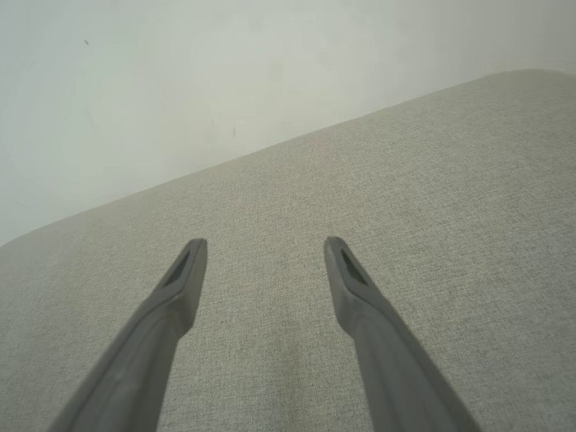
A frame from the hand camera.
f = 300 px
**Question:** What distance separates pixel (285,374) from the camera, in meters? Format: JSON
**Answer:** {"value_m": 0.168}

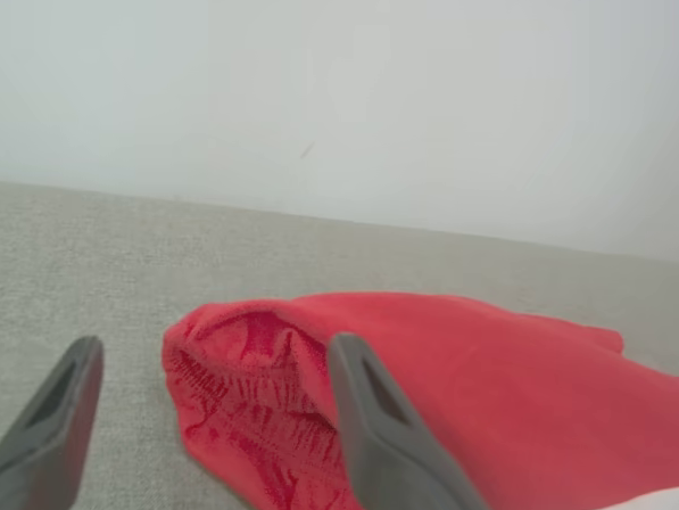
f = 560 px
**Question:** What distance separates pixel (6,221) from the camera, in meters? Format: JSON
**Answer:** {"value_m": 0.285}

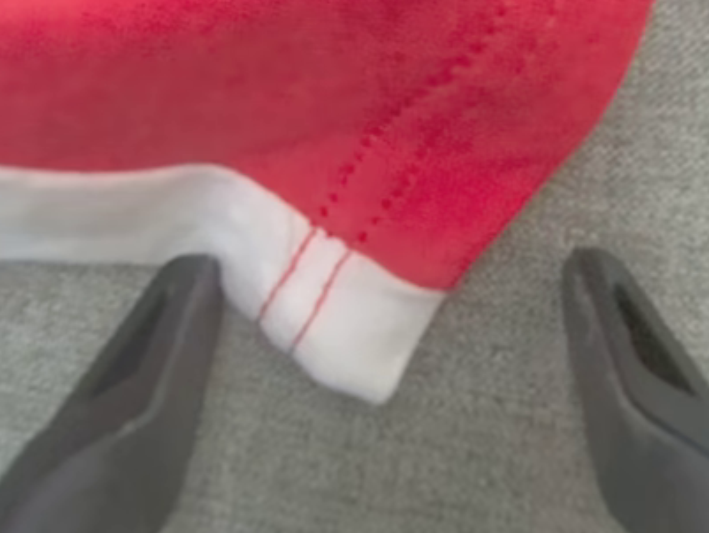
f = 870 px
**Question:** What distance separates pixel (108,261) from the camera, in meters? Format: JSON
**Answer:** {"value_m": 0.107}

